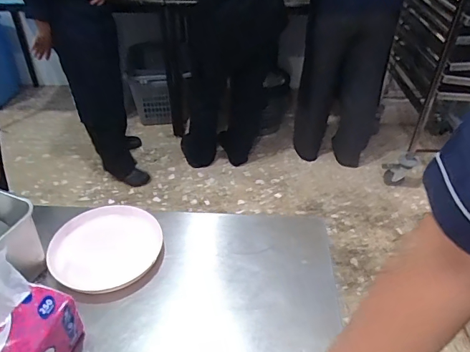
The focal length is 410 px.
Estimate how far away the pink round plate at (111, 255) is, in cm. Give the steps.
Endpoints: (47, 249), (161, 249)
Real size ≈ 19.2 cm
Apparent size = 161 - 47 = 114 px
Depth = focal length × real size / apparent size = 410 × 19.2 / 114 = 69.1 cm
